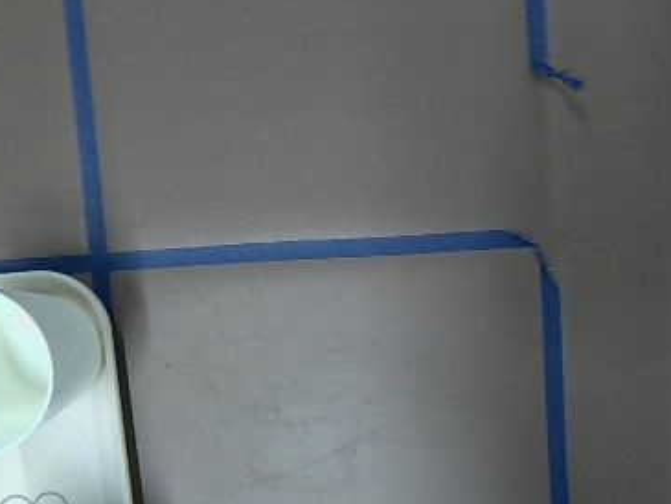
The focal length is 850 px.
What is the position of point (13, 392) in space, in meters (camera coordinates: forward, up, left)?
(0.481, -0.078, 0.175)

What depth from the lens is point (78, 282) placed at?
468 mm

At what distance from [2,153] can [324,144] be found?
0.173 metres

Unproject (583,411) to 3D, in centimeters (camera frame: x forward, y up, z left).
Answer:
(44.4, -8.5, -13.3)

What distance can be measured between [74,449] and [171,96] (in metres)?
0.200

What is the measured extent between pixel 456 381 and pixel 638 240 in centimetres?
12.2

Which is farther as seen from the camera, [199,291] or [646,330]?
[199,291]

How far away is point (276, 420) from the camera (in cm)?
46.7

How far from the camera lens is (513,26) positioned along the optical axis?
0.444 m

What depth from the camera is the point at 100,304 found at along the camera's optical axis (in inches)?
18.44

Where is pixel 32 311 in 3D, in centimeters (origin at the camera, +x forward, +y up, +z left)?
(40.6, -2.8, 13.8)

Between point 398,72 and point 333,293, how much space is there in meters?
0.121

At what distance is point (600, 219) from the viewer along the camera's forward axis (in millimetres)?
441

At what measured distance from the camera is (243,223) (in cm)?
46.6

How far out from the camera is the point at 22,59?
0.478 m

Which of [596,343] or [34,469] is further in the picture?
[34,469]

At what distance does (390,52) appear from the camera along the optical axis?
0.452m

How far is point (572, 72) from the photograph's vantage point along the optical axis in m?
0.440

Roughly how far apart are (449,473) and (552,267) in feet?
0.411

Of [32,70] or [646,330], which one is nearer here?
[646,330]

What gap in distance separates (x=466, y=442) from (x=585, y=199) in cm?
14.5
